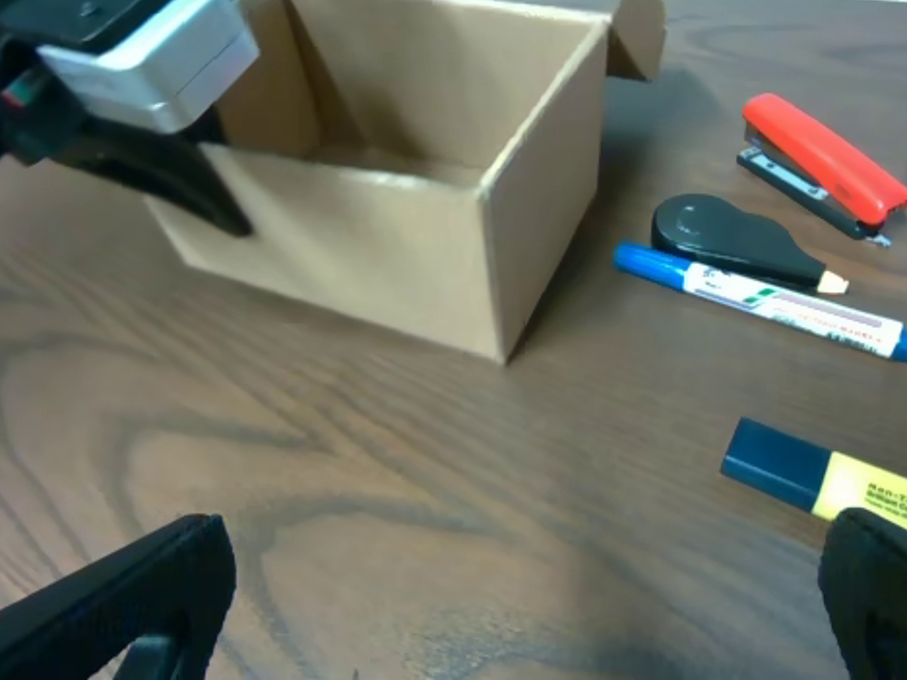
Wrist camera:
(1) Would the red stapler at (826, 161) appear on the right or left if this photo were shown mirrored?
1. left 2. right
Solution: 1. left
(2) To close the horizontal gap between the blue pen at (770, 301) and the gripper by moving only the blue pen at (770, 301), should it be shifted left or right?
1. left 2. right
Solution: 1. left
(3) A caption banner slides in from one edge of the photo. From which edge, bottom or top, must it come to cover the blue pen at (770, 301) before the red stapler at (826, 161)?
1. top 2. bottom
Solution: 2. bottom
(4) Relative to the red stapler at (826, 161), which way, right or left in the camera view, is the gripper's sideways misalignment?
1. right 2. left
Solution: 2. left
